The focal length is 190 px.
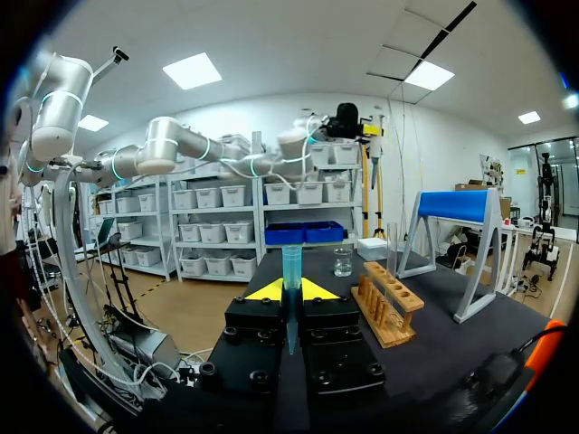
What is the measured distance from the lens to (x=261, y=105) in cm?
249.5

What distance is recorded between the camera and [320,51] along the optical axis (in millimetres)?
1526

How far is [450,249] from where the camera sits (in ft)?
4.046

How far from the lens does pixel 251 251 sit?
2.416m

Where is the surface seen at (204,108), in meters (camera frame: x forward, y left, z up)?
(2.502, 1.414, 1.648)

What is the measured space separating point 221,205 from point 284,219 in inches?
33.95

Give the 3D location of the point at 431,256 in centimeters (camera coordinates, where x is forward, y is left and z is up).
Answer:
(50.8, -47.0, -15.4)

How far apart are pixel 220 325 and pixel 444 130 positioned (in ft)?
14.265

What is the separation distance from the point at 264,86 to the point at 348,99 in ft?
4.162

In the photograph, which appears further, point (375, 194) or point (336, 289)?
point (375, 194)

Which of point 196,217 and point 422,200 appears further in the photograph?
point 196,217

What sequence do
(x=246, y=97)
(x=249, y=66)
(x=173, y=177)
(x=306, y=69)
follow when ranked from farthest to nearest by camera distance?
(x=246, y=97) → (x=173, y=177) → (x=306, y=69) → (x=249, y=66)

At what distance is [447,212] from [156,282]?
293.1 cm

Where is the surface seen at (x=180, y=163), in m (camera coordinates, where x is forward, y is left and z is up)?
(2.031, 1.404, 0.595)

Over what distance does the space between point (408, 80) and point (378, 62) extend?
23.57 inches

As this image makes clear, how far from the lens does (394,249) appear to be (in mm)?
327

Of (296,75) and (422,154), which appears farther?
(422,154)

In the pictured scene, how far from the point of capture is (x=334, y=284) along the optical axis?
54.5 cm

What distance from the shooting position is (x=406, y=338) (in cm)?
23.6

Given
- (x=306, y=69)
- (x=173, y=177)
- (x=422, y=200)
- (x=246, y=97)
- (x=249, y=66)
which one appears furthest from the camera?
(x=246, y=97)

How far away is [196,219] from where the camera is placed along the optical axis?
2.536m

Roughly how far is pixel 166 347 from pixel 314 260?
937mm

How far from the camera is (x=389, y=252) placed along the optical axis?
331mm
